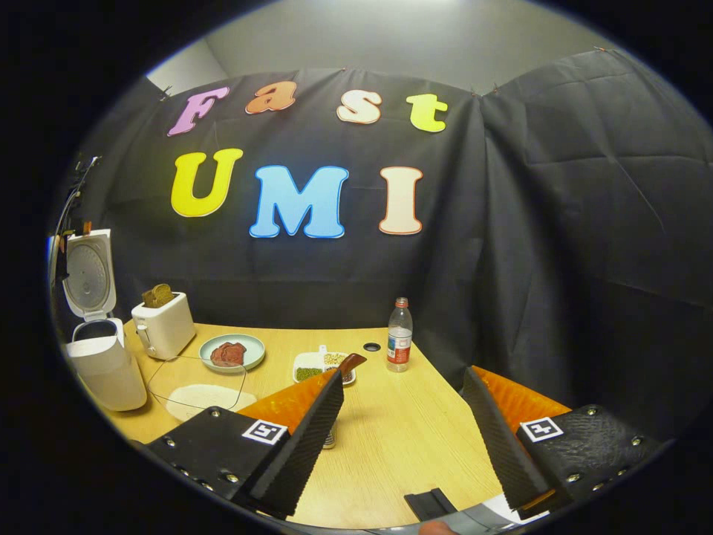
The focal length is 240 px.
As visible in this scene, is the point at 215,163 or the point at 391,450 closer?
the point at 391,450

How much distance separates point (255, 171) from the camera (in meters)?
0.798

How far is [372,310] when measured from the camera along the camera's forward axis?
0.925 m

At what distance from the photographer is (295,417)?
8.7cm

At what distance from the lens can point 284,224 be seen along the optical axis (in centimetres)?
84.3

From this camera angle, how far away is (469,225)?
2.746 ft

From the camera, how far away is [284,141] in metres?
0.795

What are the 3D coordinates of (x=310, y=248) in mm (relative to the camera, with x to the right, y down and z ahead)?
(-170, -78, 866)

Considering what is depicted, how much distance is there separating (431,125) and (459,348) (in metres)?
1.093

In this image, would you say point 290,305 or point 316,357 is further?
point 290,305

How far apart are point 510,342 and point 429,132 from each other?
999 millimetres

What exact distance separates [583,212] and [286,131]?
3.558 feet

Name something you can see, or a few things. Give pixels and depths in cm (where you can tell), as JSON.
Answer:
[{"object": "chopstick holder", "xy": [329, 440]}, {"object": "brown wooden spoon", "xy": [352, 362]}, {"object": "green plate", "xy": [232, 351], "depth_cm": 58.5}, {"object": "white rice cooker", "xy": [107, 371]}, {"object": "white toaster", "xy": [163, 327]}, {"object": "water bottle", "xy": [399, 334]}]

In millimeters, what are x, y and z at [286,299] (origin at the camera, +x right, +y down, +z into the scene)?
(-272, 136, 878)

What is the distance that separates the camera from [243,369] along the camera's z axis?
0.522 meters

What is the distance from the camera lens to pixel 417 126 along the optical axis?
0.838 metres

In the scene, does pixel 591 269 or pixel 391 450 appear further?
pixel 591 269

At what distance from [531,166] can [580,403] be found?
903mm
